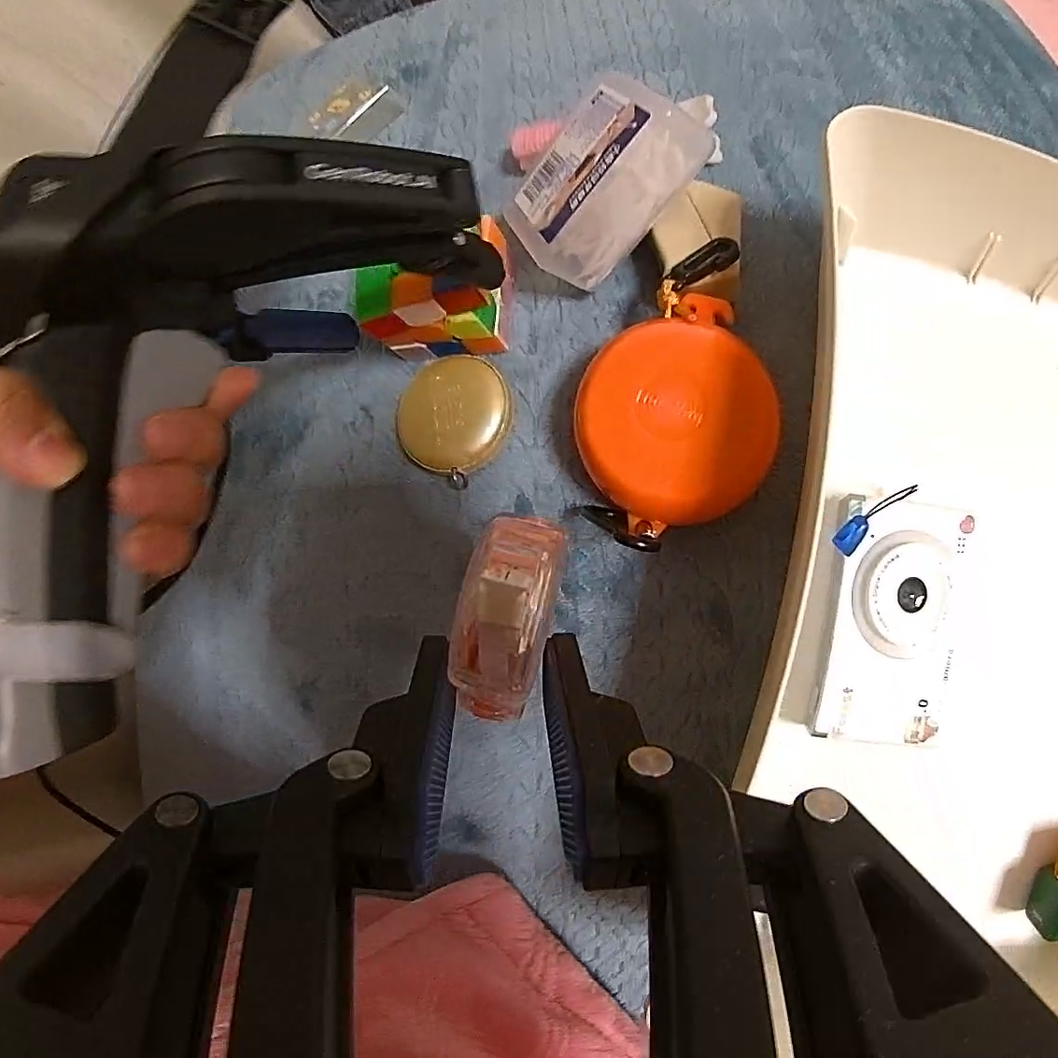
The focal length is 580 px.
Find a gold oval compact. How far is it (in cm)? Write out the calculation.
Location: (457, 402)
Edge pixels: (417, 463), (492, 367)
Span in pixels = √((492 - 417)² + (463 - 367)²) = 122 px
Actual span ≈ 5.3 cm
Distance from the camera = focal length · actual span / span in pixels = 580 · 5.3 / 122 = 25.2 cm
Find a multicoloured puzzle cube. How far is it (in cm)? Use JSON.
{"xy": [421, 317], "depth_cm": 22.7}
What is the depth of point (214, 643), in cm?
30.0
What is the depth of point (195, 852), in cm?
5.5
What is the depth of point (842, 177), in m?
0.157
